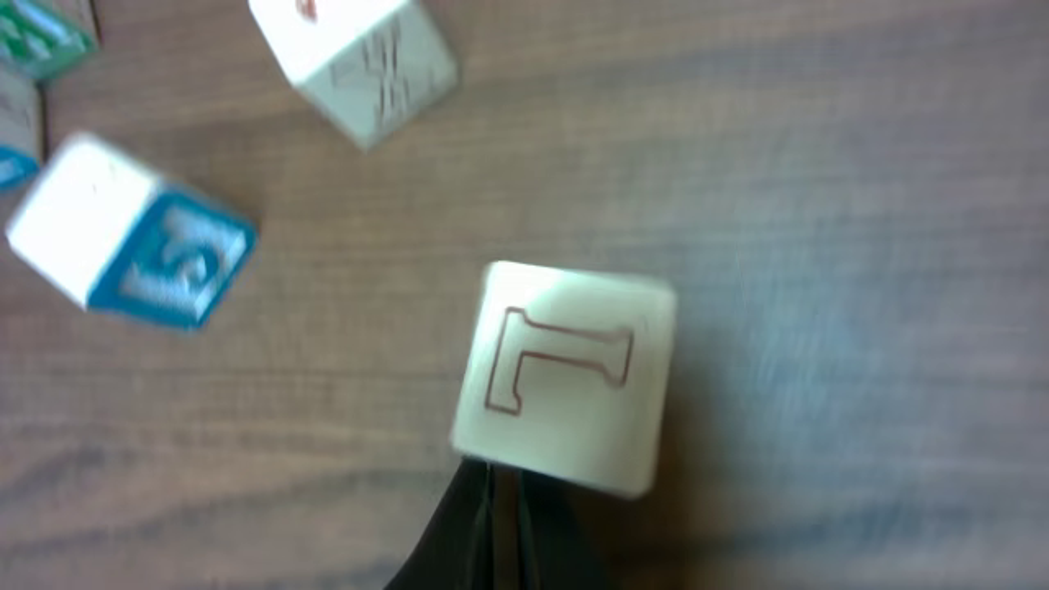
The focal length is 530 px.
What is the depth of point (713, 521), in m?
0.095
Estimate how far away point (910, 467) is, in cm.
9.0
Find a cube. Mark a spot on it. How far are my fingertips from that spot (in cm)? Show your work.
Where the fingertips would meet: pixel (519, 487), depth ≈ 9.5 cm
Cube: pixel (140, 248), depth ≈ 11.2 cm
Forward = object depth − fingertip depth = 11.2 − 9.5 = 1.7 cm
Right of the fingertips ≈ -8.1 cm
Down from the fingertips ≈ -4.4 cm
Straight-line distance = √(forward² + right² + down²) = √(1.7² + (-8.1)² + (-4.4)²) = 9.4 cm
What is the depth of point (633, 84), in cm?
12.0
